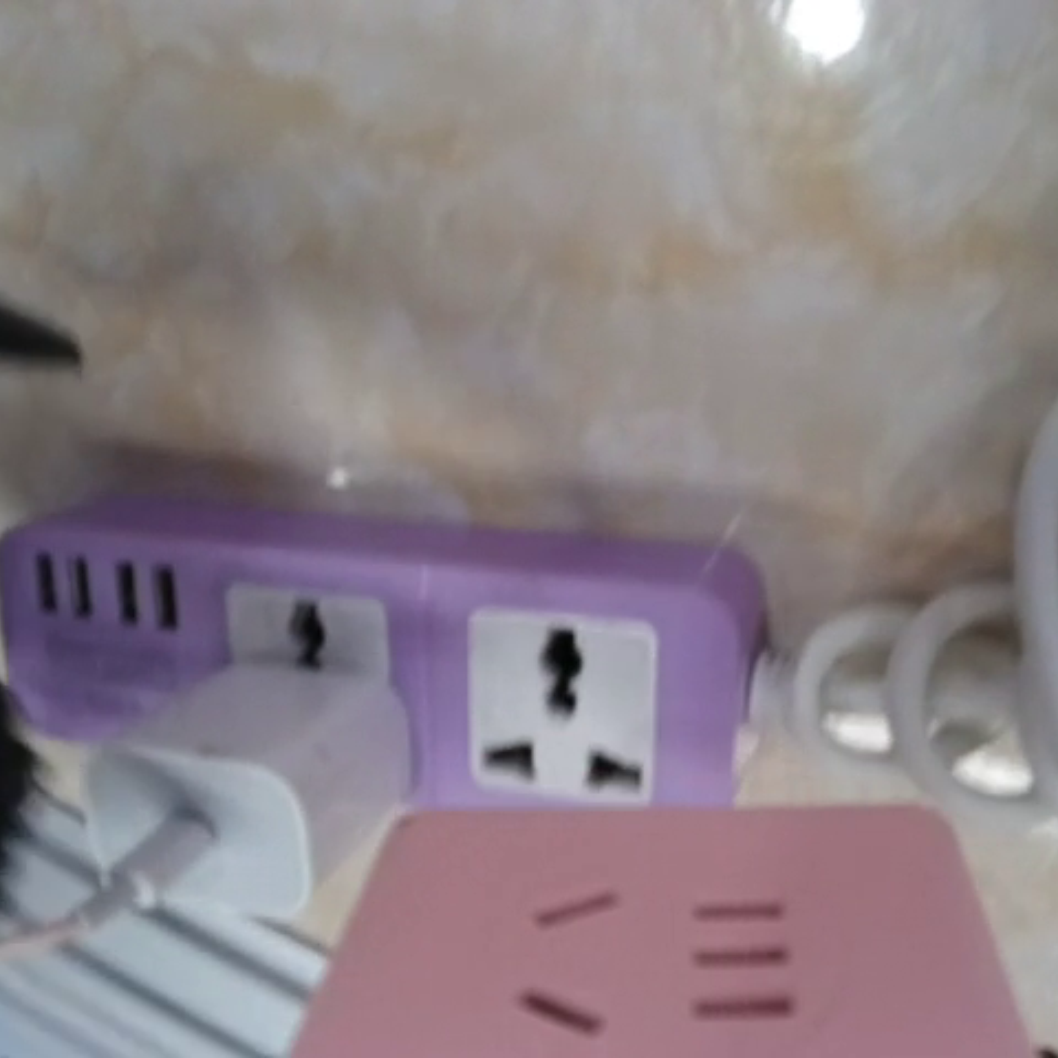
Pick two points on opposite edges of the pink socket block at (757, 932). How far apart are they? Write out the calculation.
Actual size: about 5.3 cm
Opposite edges: (349, 932), (988, 932)
Size in pixels = 988 - 349 = 639 px
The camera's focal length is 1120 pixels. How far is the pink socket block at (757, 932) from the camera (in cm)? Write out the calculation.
Depth = focal length * actual size / size in pixels = 1120 * 5.3 / 639 = 9.3 cm
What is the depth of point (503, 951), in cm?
8.8
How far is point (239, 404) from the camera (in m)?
0.231
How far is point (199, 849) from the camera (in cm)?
16.5
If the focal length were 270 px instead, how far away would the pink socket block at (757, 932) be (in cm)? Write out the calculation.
Depth = focal length * actual size / size in pixels = 270 * 5.3 / 639 = 2.2 cm
